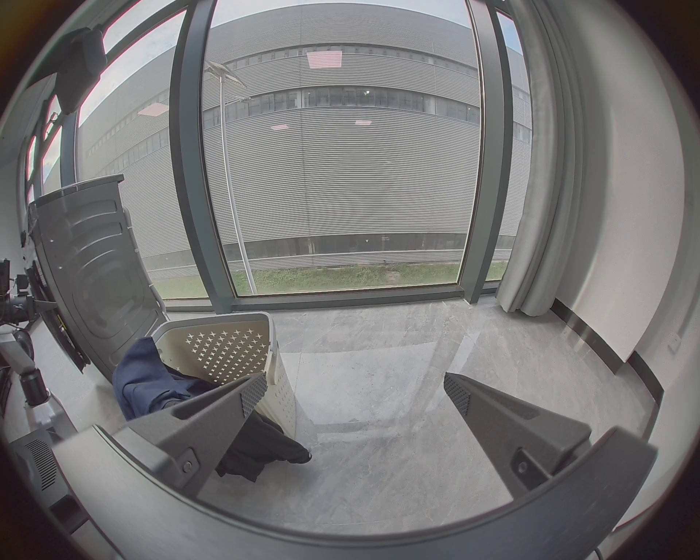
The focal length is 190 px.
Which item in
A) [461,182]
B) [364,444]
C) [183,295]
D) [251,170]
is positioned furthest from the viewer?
[183,295]

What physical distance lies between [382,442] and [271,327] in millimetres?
467

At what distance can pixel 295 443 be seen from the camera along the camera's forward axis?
1.082 feet

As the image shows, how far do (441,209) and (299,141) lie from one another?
78.2cm

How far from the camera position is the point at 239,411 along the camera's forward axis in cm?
7.5

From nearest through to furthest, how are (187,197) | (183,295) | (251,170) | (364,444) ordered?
(364,444)
(187,197)
(251,170)
(183,295)

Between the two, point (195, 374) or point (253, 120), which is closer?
point (195, 374)

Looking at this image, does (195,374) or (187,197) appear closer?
(195,374)

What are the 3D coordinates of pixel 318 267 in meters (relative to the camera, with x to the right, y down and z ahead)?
(-0.171, -0.066, 1.031)

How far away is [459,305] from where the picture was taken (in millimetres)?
1027

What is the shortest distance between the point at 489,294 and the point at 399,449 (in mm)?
1122

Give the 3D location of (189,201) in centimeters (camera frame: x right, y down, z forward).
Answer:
(-70.9, -34.8, 64.4)

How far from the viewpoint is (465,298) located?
3.498 feet

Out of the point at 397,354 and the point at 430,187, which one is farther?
the point at 430,187

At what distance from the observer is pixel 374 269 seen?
1.066 meters

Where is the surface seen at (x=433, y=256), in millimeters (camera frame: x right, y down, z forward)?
(487, -135, 1055)

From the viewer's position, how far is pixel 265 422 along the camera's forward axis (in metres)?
0.286

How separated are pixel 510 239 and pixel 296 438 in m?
1.484

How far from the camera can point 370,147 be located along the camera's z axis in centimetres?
76.1

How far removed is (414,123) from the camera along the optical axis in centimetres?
71.0

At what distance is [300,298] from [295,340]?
27.6 cm

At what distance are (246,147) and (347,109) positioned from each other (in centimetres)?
49.0

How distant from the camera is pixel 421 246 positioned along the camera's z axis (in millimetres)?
1019
